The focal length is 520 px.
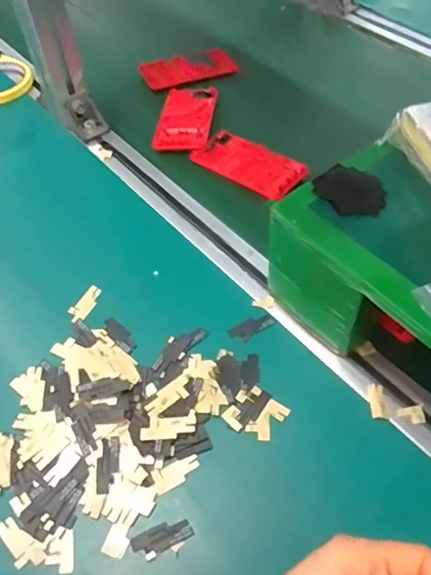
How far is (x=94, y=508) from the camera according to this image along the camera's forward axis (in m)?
0.355

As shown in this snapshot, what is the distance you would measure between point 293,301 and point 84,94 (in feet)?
1.174

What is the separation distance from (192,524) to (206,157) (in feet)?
1.218

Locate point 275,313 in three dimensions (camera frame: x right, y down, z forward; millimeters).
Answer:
(52, 22, 446)

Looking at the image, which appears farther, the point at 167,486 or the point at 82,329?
the point at 82,329

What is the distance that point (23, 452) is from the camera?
37.9 cm

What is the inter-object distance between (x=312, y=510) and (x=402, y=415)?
96 mm

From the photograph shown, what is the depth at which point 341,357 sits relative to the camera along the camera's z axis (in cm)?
41.6

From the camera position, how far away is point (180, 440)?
0.379 meters

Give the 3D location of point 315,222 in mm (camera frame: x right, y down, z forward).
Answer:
(69, -45, 355)

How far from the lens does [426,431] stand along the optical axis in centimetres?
37.4

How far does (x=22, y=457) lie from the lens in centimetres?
37.7

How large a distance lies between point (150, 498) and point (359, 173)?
279mm

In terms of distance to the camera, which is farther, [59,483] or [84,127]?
[84,127]

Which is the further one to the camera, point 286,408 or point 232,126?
point 232,126

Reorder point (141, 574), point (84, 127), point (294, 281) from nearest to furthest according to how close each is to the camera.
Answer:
point (141, 574)
point (294, 281)
point (84, 127)

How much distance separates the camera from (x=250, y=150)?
57.1 cm

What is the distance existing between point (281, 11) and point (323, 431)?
66.7 centimetres

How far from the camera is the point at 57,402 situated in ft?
1.313

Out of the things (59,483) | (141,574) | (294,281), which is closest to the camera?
(141,574)

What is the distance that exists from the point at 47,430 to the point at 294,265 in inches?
8.81

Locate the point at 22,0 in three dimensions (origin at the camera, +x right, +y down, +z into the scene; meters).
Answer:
(-0.188, -0.279, 0.506)

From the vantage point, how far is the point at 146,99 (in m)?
0.670
